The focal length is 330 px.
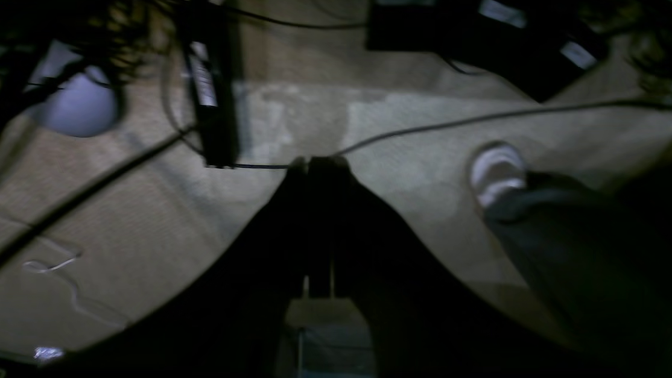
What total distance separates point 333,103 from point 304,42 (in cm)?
10.6

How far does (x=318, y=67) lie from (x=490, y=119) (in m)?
0.308

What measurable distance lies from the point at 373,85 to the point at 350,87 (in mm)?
38

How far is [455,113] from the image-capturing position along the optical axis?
1.852 ft

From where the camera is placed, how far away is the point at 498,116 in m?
0.565

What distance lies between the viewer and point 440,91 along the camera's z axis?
54.2 cm

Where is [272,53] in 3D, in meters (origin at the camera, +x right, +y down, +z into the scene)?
(-0.094, -0.203, 0.503)

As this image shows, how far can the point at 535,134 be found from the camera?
570mm

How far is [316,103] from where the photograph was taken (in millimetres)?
557

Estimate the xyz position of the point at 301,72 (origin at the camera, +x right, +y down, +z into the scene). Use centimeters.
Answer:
(-5.3, -18.2, 52.2)

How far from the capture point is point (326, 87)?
53.9 centimetres

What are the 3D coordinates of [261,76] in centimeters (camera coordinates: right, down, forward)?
(-11.6, -17.5, 52.6)

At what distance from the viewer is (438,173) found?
24.65 inches

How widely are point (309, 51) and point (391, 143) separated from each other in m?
0.210

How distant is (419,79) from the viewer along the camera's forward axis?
0.531 meters

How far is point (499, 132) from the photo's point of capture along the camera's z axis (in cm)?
57.4

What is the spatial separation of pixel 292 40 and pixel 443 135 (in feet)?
0.982

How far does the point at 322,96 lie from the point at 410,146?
0.181 m
